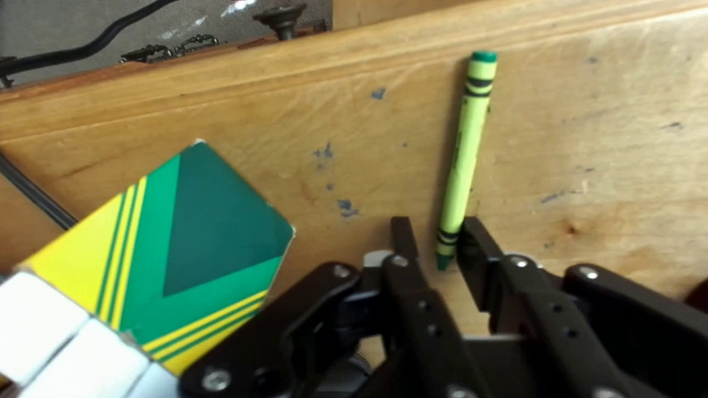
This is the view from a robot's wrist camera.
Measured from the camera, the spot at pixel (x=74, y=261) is 10.1 cm away.
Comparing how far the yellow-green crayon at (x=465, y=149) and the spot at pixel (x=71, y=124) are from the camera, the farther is the spot at pixel (x=71, y=124).
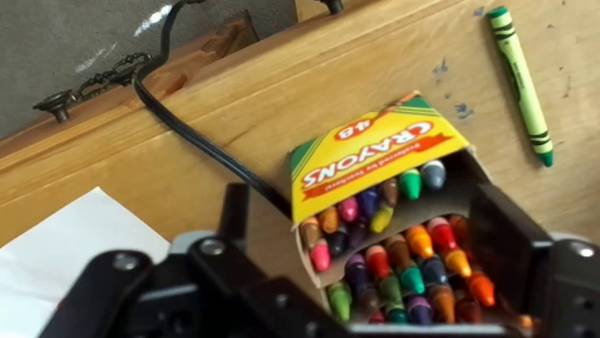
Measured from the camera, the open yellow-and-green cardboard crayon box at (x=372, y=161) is 22.0 cm away.
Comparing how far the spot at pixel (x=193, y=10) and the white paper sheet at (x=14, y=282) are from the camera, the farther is the spot at pixel (x=193, y=10).
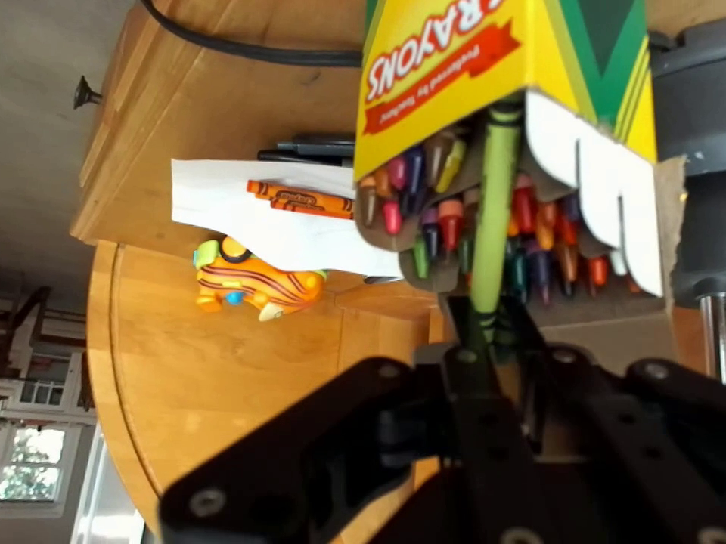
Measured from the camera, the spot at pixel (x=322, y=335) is 67.7 cm away.
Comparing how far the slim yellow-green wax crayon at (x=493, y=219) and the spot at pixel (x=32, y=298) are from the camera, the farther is the spot at pixel (x=32, y=298).
